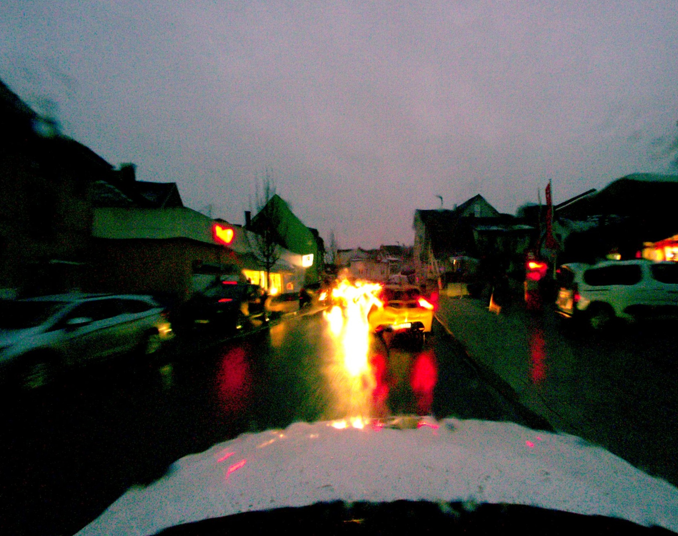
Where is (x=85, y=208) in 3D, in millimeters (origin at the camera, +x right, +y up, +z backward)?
(-10630, 2479, -17496)

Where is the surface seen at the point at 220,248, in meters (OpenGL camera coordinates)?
(-6.34, 1.01, -21.34)

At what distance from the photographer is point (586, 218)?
1212 inches

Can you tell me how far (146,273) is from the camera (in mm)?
17699

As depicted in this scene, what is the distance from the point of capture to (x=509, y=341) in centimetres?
779

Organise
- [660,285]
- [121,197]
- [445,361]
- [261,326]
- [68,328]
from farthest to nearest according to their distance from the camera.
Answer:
1. [121,197]
2. [261,326]
3. [660,285]
4. [68,328]
5. [445,361]

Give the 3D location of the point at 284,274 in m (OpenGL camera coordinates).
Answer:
(-4.58, -0.63, -33.19)

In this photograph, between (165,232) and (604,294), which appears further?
(165,232)

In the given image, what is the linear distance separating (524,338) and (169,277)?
1536 centimetres

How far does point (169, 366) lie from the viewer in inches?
313

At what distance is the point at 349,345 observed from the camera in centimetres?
869

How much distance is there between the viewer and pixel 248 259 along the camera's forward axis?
24.4m

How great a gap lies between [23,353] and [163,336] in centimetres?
327

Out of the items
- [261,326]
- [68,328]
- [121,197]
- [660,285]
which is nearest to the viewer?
[68,328]

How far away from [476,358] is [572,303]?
4.44 m

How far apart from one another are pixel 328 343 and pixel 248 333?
4582 millimetres

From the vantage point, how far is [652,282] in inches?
323

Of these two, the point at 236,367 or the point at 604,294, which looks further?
the point at 604,294

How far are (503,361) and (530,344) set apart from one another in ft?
5.54

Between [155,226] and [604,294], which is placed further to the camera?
[155,226]

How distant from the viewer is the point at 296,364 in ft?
23.4

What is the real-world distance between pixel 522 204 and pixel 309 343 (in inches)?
2371

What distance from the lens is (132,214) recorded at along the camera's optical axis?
17.6 meters
